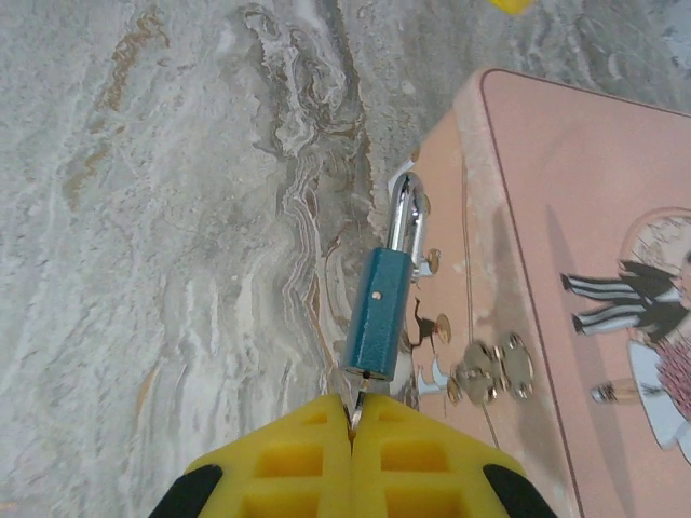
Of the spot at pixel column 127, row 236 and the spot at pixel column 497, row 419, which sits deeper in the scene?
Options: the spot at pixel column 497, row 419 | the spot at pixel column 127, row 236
the spot at pixel column 127, row 236

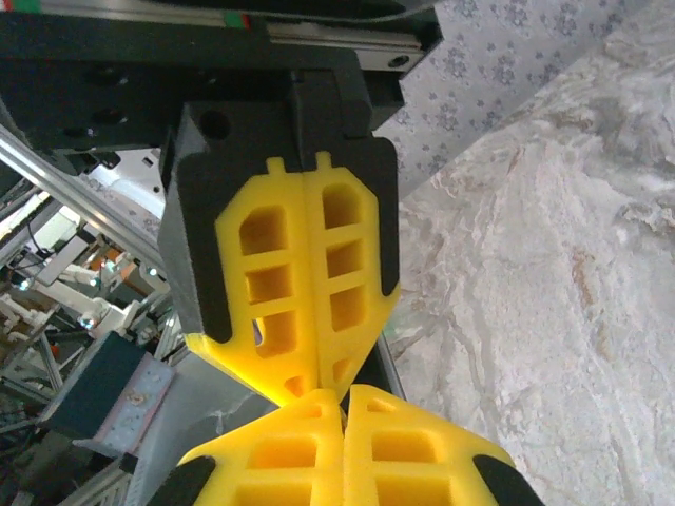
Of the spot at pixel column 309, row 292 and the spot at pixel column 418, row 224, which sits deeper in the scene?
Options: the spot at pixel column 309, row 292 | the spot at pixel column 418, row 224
the spot at pixel column 418, row 224

